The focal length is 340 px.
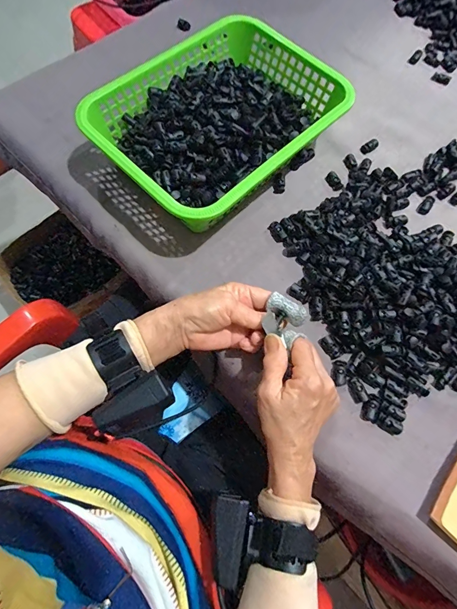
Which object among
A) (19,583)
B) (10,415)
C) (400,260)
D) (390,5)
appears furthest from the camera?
(390,5)

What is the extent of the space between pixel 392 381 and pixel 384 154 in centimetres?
32.4

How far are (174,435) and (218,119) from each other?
0.424m

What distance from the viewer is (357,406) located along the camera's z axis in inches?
14.60

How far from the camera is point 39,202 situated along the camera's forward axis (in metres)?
1.001

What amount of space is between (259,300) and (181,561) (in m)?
0.249

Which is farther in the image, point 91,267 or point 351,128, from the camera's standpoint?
point 91,267

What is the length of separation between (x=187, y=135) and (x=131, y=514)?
15.98 inches

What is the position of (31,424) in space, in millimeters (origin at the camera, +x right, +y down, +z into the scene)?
(-170, 104, 296)

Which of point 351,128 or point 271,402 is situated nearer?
point 271,402

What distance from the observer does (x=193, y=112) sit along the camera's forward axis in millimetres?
426

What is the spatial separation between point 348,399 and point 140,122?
417mm

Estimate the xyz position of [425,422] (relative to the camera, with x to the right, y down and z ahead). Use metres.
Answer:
(0.213, 0.128, 0.370)

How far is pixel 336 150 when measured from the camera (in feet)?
1.621

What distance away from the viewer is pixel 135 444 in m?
0.384

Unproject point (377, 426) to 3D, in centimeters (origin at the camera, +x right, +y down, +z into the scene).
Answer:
(15.8, 13.0, 36.5)

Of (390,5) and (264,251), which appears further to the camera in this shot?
(390,5)

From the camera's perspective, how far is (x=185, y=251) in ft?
1.389

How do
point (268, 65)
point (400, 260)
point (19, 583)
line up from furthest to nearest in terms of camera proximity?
point (268, 65), point (400, 260), point (19, 583)

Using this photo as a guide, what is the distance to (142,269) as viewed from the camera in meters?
0.421

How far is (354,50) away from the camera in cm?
59.2

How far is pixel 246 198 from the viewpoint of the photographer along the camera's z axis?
453 mm

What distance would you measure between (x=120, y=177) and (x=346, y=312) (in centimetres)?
34.0
